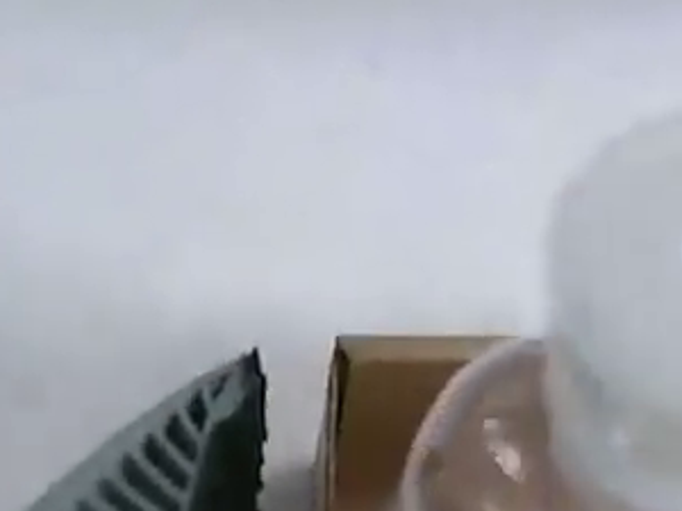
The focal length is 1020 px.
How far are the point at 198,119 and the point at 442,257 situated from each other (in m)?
0.061

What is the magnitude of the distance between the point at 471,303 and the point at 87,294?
0.075m

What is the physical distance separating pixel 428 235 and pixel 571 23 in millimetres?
69

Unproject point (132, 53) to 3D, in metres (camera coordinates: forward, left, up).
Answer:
(0.228, 0.047, 0.045)

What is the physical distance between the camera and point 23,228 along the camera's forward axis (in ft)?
0.676

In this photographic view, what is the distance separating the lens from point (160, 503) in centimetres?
10.0

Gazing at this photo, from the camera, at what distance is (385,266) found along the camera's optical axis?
20.7cm

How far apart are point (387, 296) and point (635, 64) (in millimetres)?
84

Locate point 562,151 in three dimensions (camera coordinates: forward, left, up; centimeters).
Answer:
(22.1, -4.8, 2.3)

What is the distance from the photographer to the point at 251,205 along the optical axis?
0.695 feet

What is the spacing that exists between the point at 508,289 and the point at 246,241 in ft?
0.176

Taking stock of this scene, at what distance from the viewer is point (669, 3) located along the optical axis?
245 mm

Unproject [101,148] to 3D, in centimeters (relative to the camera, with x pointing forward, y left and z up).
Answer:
(21.6, 5.1, 2.3)

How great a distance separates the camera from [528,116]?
225 millimetres

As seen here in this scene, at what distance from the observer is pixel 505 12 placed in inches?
9.45

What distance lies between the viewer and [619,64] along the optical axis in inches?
9.23

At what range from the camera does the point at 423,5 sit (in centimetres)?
24.0

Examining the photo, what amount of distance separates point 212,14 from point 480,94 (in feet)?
0.212
